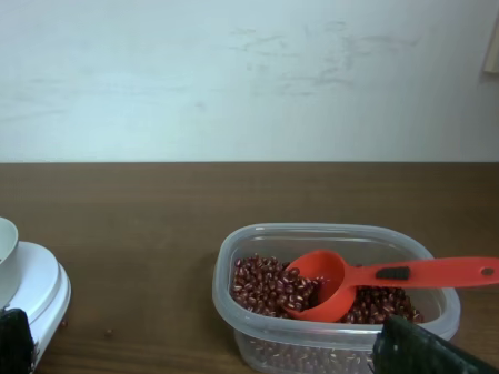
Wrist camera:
The forward offset of the white scale at <41, 297> from the gripper's fingertips along the tool axis is 0.168 m.
The lateral shift required before the jaws line up with the white scale at <41, 297> is 0.142 m left.
The left/right displacement of the scoop relative to the tool tip is 0.144 m right.
From the viewpoint of this photo, the scoop is 0.202 m away.
